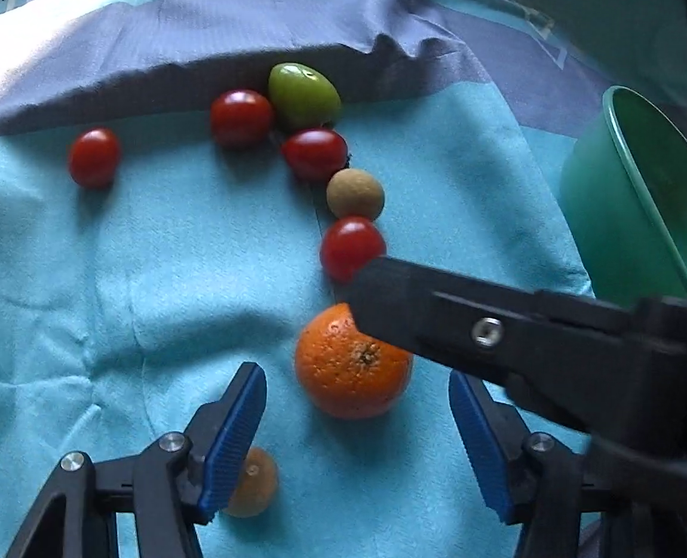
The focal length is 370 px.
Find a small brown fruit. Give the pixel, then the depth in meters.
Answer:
[251, 483], 0.105 meters

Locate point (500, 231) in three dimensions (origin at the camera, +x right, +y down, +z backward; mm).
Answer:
(82, -25, -177)

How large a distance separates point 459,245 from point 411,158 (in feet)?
0.19

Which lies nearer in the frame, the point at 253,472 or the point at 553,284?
the point at 253,472

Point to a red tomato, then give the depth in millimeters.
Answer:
(352, 248), 147 millimeters

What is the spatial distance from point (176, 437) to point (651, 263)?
0.657ft

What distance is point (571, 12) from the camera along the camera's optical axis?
380 millimetres

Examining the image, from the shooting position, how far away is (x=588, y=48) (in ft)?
1.27

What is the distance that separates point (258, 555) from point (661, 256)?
0.21m

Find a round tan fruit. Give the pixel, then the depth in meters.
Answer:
[355, 193], 0.157 meters

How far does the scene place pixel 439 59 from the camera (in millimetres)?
196

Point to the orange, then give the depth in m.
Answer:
[353,362], 0.116 m

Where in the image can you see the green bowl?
[655, 220]

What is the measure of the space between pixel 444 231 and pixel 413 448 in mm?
108

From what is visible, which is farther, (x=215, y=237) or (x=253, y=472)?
(x=215, y=237)

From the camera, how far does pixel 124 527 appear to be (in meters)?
0.10

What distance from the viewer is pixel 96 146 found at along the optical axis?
0.443 ft

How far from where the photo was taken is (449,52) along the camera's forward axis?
0.20 metres

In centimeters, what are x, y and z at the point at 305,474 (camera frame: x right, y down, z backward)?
(-1.6, 7.6, -12.8)

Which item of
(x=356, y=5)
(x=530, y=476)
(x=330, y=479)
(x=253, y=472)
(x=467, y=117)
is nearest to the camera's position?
(x=530, y=476)

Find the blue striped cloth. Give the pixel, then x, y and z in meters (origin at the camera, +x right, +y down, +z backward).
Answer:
(122,275), at (-0.096, -0.001, -0.138)

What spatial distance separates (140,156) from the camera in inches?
6.25

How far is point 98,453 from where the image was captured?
110 millimetres
